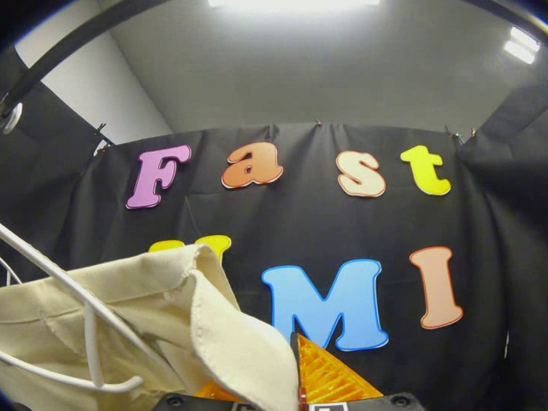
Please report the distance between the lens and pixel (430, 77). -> approx. 167.5 cm
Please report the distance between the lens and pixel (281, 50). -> approx. 172.3 cm
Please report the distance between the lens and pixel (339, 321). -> approx. 54.9 cm
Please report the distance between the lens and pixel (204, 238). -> approx. 74.4 cm
